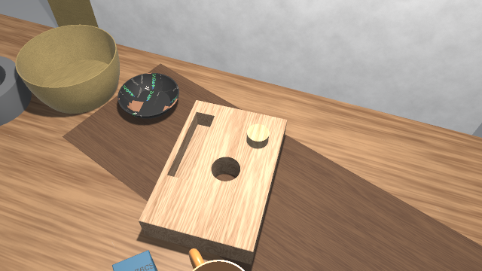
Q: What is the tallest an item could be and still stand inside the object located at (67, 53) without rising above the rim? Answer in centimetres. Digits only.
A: 6
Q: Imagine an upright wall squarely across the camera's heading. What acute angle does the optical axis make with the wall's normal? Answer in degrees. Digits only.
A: 52
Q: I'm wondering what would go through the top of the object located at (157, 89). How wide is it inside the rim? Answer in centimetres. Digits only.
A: 9
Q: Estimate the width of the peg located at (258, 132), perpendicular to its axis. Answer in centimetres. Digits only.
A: 3
